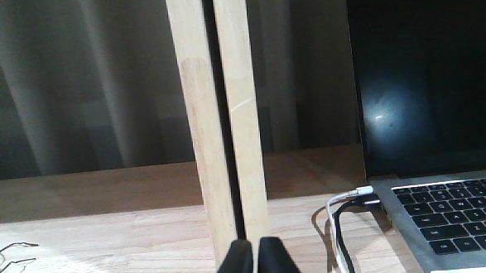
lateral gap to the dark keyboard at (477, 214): 20.9cm to the right
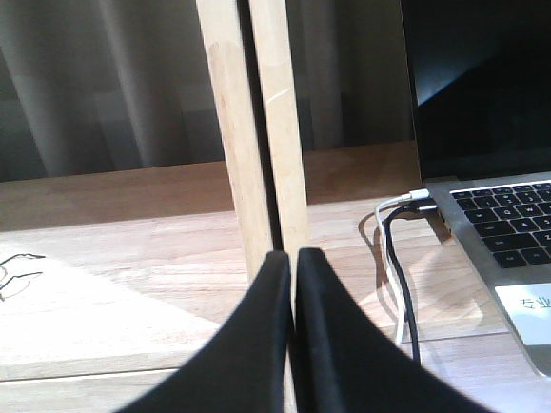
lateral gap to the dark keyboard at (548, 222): 21.0cm to the right
